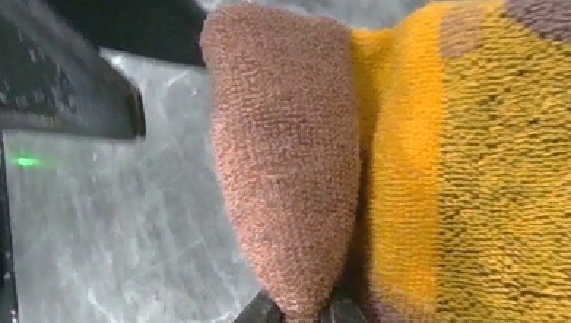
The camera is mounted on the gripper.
In this image, the depth of pixel (209, 231) is roughly 24.1 cm.
Pixel (15, 27) has a depth from the camera of 13.6 cm.
Ranking pixel (441, 183) and pixel (89, 183) by depth, the farther comes out as pixel (89, 183).
Comparing pixel (542, 43) with pixel (174, 271), the object at greater depth is pixel (174, 271).
The distance of pixel (174, 271) from pixel (469, 173) is about 15.4 cm.
